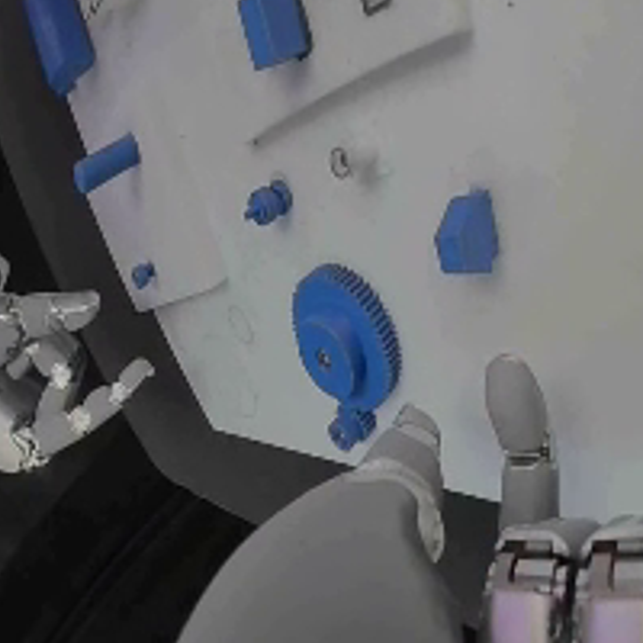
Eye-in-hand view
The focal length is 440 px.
Prompt: Let me know the depth of the board seen at (519, 91).
Response: 11.8 centimeters.

Prompt: In this picture, how far from the camera is point (461, 165)?
Response: 14.1 centimeters.

Prompt: What distance is the gear seen at (342, 326) from the camera at?
Response: 19.7 centimeters.

Prompt: i need the depth for point (358, 210)
Response: 18.3 centimeters.

Prompt: Range to point (217, 278)?
Response: 27.5 centimeters.

Prompt: I need the actual distance from the board seen at (519, 91) to the gear seen at (342, 326), not the on-screen one.
Response: 10.7 centimeters.

Prompt: What is the depth value of point (75, 528)?
Response: 132.6 centimeters.

Prompt: camera to point (403, 262) distance pls
Response: 17.6 centimeters.

